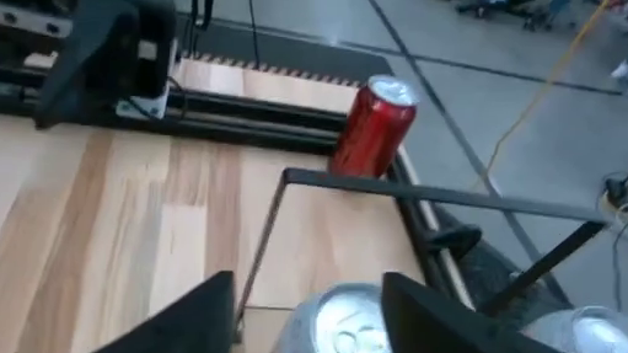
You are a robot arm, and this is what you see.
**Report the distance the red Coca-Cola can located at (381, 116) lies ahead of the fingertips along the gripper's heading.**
I'd say 0.321 meters.

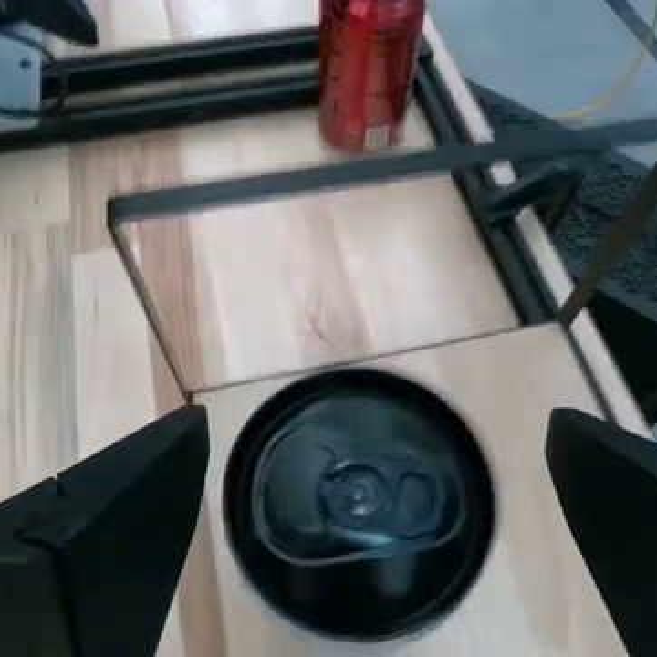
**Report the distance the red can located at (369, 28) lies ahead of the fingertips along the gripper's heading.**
I'd say 0.294 meters.

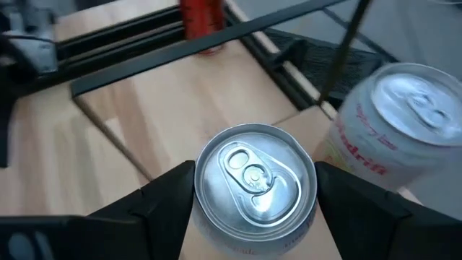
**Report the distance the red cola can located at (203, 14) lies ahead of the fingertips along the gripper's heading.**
I'd say 0.276 meters.

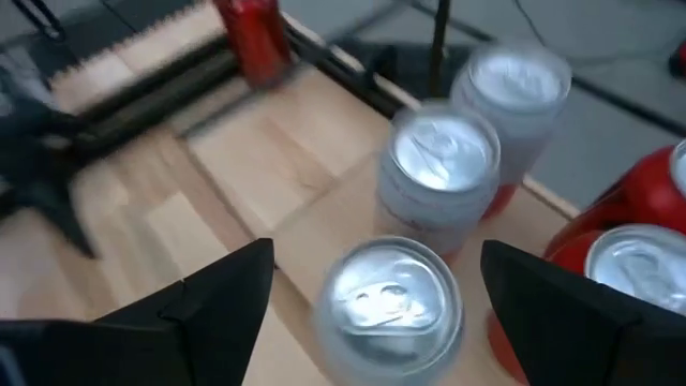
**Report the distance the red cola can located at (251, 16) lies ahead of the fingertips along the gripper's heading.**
I'd say 0.298 meters.

